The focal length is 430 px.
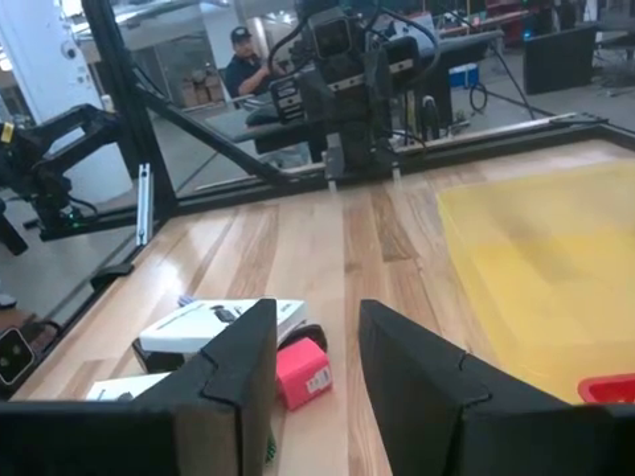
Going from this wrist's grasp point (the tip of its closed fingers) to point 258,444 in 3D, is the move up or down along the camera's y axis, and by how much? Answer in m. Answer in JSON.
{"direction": "down", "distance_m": 0.017}

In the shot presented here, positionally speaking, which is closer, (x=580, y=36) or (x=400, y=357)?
(x=400, y=357)

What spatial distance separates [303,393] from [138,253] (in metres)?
0.452

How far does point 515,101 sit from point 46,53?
4.043 m

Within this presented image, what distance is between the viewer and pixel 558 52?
399.6cm

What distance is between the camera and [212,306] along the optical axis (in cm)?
40.0

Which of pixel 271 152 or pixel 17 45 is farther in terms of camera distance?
pixel 17 45

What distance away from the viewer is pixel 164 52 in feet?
13.443

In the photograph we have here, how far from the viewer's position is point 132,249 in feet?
2.238

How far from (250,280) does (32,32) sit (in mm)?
3741

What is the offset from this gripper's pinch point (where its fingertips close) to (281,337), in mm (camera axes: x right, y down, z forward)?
(-29, 59, 224)

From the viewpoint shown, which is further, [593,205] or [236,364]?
[593,205]

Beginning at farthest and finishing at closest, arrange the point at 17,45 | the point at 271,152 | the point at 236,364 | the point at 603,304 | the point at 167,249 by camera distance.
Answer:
the point at 17,45
the point at 271,152
the point at 167,249
the point at 603,304
the point at 236,364

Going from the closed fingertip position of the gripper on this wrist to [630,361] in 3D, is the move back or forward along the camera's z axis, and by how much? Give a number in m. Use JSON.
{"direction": "forward", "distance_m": 0.117}

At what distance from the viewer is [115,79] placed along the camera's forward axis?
2.246 feet

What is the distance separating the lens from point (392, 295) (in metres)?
0.423

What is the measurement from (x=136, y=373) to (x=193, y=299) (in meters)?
0.116

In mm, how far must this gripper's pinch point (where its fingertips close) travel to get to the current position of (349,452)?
202

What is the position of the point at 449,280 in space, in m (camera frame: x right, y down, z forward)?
(0.126, 0.042, 0.427)

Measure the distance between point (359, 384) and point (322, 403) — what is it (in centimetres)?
3.2

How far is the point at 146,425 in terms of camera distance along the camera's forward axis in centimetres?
3.4

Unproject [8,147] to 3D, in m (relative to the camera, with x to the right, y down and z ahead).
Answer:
(-0.540, -0.159, 0.701)

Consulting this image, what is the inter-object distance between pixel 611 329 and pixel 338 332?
0.204 m

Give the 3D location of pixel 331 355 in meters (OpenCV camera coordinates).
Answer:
(0.011, 0.098, 0.361)

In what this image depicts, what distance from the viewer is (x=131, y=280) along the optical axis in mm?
567

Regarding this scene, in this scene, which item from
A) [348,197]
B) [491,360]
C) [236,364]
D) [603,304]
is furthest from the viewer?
[348,197]

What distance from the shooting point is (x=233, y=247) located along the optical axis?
1.979 ft
